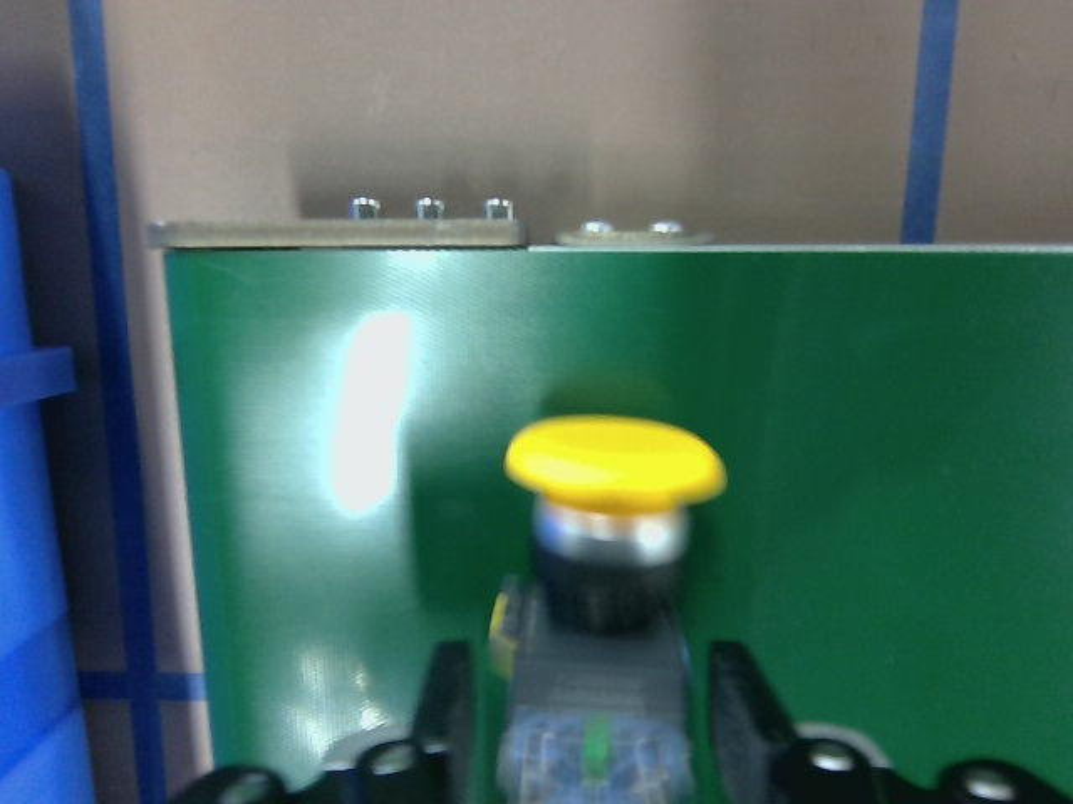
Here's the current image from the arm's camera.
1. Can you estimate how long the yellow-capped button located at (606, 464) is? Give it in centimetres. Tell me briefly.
Tip to tip, the yellow-capped button located at (606, 464) measures about 4.8 cm.
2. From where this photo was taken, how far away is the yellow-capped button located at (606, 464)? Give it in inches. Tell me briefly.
The range from the camera to the yellow-capped button located at (606, 464) is 6.1 in.
